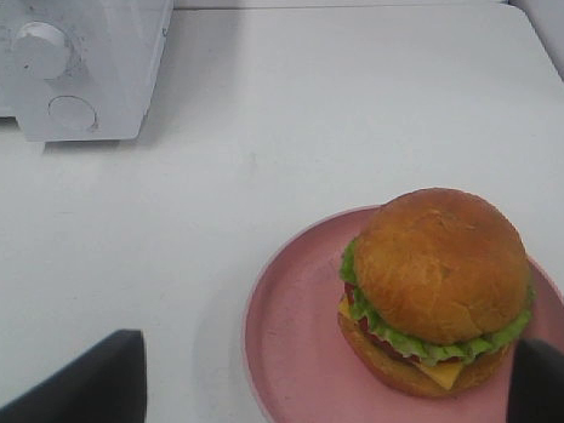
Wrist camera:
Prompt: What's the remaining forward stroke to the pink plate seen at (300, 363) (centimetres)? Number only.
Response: 22.0

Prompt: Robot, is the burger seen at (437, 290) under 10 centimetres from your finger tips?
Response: No

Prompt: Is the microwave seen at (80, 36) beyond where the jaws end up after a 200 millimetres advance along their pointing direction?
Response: Yes

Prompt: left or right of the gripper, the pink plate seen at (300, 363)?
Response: left

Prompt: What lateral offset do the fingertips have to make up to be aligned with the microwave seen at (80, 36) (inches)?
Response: left by 6.9

